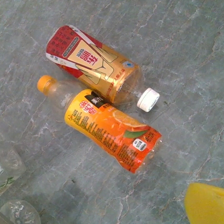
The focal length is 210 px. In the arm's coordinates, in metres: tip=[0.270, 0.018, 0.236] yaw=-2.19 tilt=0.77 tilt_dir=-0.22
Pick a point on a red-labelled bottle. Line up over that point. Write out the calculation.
Red-labelled bottle: pixel (93, 63)
Spot straight below the gripper: (137, 173)
Offset right in the picture ~ -0.042 m
Offset up in the picture ~ 0.149 m
Picture right, in the arm's axes = (cos(yaw), sin(yaw)) = (cos(-2.19), sin(-2.19)) = (-0.580, -0.814)
Picture up, in the arm's axes = (-sin(yaw), cos(yaw)) = (0.814, -0.580)
Move = offset right * picture right + offset up * picture up = -0.042 * (-0.580, -0.814) + 0.149 * (0.814, -0.580) = (0.146, -0.052) m
New position = tip + move = (0.270, 0.018) + (0.146, -0.052) = (0.416, -0.034) m
Length of the move = sqrt(0.146**2 + (-0.052)**2) = 0.155 m
Already lined up (within 0.02 m)? 0.155 >= 0.02, so no
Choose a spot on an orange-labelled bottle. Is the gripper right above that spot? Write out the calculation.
Orange-labelled bottle: pixel (109, 129)
Spot straight below the gripper: (137, 173)
Offset right in the picture ~ -0.024 m
Offset up in the picture ~ 0.056 m
Picture right, in the arm's axes = (cos(yaw), sin(yaw)) = (cos(-2.19), sin(-2.19)) = (-0.580, -0.814)
Picture up, in the arm's axes = (-sin(yaw), cos(yaw)) = (0.814, -0.580)
Move = offset right * picture right + offset up * picture up = -0.024 * (-0.580, -0.814) + 0.056 * (0.814, -0.580) = (0.060, -0.013) m
New position = tip + move = (0.270, 0.018) + (0.060, -0.013) = (0.330, 0.005) m
Length of the move = sqrt(0.060**2 + (-0.013)**2) = 0.061 m
Lined up (within 0.02 m)? 0.061 >= 0.02, so no
